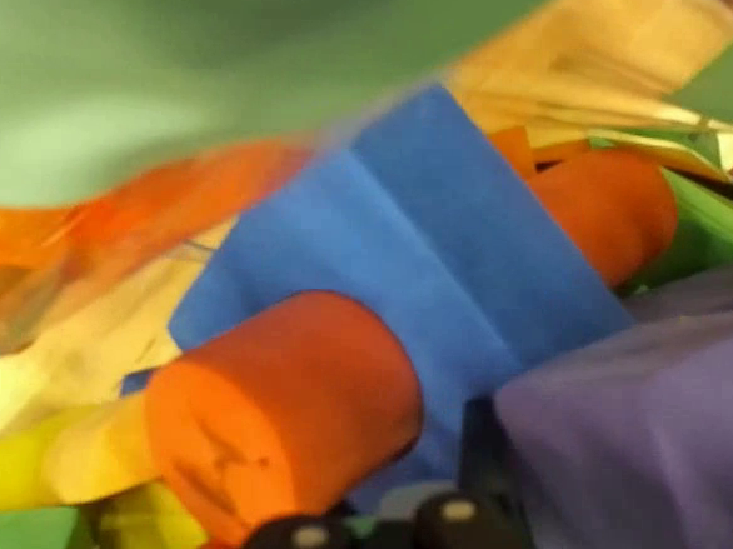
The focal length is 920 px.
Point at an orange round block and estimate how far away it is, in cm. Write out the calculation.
Pixel: (287, 404)
Opposite edges: (167, 481), (403, 350)
Span in pixels = √((403 − 167)² + (481 − 350)²) = 270 px
Physical span ≈ 5.0 cm
Distance from the camera = focal length × physical span ÷ span in pixels = 920 × 5.0 ÷ 270 = 17.0 cm
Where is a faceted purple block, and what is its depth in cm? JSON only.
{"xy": [677, 425], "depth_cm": 13.0}
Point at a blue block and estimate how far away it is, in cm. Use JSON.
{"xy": [404, 225], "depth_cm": 17.0}
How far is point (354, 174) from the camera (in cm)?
17.1
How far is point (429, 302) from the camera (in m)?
0.174
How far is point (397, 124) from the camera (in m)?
0.171
